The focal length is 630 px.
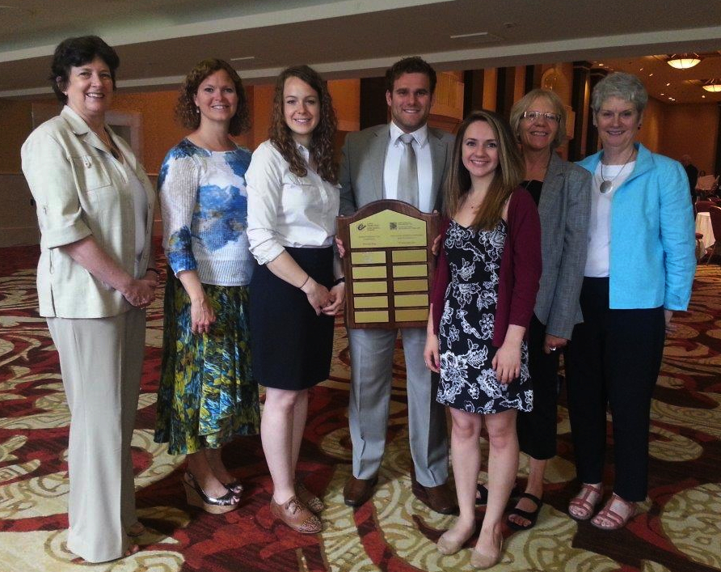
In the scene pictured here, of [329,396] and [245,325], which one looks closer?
[245,325]

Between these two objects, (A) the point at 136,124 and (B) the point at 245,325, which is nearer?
(B) the point at 245,325

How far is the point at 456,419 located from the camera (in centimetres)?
216

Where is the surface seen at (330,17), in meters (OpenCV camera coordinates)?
(-0.26, -2.35, 5.51)

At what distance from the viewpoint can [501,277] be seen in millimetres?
1979

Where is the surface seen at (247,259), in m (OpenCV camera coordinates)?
(-0.42, -0.10, 2.33)

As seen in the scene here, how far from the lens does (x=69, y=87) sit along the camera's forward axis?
2.00 m

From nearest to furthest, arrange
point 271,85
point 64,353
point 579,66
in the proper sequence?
point 64,353 → point 271,85 → point 579,66

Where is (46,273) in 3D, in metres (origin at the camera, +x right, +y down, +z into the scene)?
(-1.00, -0.04, 2.00)

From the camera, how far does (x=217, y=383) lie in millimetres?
2359

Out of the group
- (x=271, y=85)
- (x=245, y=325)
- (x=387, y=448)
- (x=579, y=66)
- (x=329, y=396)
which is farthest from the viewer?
(x=579, y=66)

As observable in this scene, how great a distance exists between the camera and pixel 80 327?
199cm

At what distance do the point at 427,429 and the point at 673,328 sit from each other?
45.7 inches

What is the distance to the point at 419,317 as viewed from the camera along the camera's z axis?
237 cm

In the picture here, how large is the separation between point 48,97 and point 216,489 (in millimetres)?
10437

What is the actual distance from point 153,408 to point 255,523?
4.51 ft

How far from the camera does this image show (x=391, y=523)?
2408 millimetres

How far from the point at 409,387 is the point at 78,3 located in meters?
5.68

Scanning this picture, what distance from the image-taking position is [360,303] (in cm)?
237

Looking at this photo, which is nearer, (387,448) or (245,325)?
(245,325)

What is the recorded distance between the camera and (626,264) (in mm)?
2225

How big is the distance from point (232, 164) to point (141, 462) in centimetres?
149

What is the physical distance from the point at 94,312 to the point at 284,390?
2.28ft
